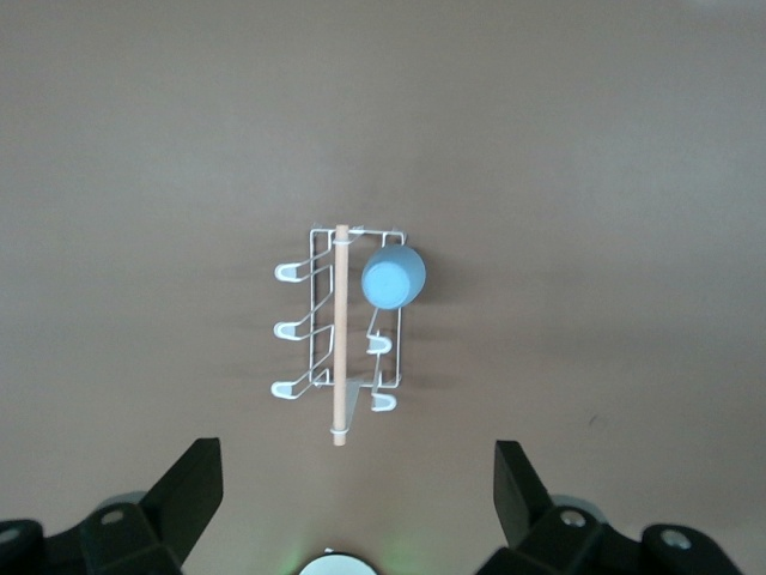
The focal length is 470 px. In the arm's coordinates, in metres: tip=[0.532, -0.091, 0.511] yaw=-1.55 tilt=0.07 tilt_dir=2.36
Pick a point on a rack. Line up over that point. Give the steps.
Rack: pixel (342, 343)
Spot straight below the gripper: (393, 305)
Gap right in the picture ≈ -0.055 m
Gap up in the picture ≈ -0.039 m
Picture right, in the arm's axes = (cos(yaw), sin(yaw)) = (cos(-1.55), sin(-1.55)) = (0.021, -1.000)
Picture up, in the arm's axes = (-sin(yaw), cos(yaw)) = (1.000, 0.021)
Move = gap right · picture right + gap up · picture up = -0.055 · (0.021, -1.000) + (-0.039) · (1.000, 0.021) = (-0.040, 0.054) m
New position = tip + move = (0.532, -0.091) + (-0.040, 0.054) = (0.492, -0.037) m
Length of the move = √((-0.040)² + 0.054²) = 0.067 m
Lined up before moving (within 0.02 m)? 0.067 ≥ 0.02, so no
